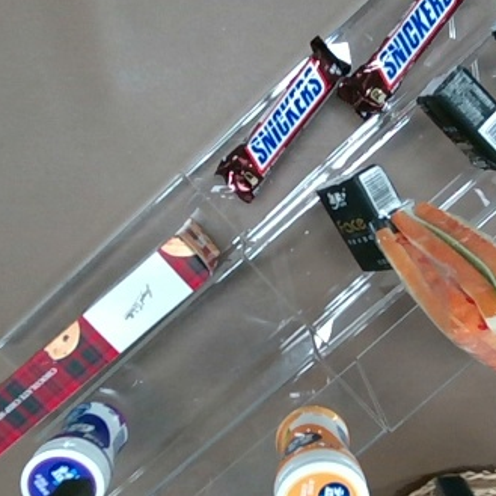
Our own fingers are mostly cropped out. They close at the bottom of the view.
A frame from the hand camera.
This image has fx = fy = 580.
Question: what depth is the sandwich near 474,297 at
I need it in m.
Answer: 0.301 metres

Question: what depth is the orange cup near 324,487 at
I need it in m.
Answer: 0.328 metres

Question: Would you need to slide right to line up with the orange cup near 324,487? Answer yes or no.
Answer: Yes

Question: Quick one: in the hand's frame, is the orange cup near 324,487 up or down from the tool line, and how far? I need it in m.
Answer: Down: 0.084 metres

